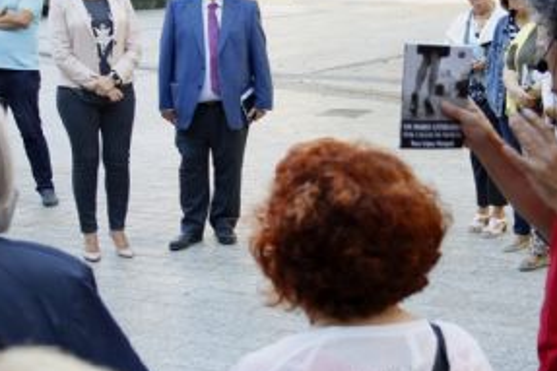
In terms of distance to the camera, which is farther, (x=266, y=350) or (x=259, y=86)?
(x=259, y=86)

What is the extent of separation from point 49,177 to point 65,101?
1.83 m

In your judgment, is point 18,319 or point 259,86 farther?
point 259,86

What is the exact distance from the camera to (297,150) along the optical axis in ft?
7.44

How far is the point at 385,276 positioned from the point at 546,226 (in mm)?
834

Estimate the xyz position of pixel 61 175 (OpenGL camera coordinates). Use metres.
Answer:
(-1.77, 0.08, -10.65)

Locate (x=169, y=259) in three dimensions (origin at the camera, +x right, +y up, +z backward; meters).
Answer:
(-0.68, -0.47, -8.11)

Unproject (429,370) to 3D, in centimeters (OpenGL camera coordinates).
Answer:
(25, -30, -207)

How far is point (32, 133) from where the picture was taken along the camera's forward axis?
9.44 metres

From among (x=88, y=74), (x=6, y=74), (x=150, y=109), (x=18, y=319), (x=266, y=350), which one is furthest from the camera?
(x=150, y=109)

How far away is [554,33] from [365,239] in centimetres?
81

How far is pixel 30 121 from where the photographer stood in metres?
9.44

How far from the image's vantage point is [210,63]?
8078 millimetres

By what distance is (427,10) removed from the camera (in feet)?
87.9

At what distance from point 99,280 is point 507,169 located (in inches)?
199

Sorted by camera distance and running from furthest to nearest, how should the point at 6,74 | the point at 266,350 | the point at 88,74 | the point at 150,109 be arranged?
the point at 150,109 > the point at 6,74 > the point at 88,74 > the point at 266,350

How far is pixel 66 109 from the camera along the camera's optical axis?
7868 mm

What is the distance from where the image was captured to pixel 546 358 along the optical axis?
273cm

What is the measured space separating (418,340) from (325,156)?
14.2 inches

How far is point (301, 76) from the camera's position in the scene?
55.3 feet

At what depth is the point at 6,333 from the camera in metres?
2.46

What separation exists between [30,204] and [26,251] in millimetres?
7170
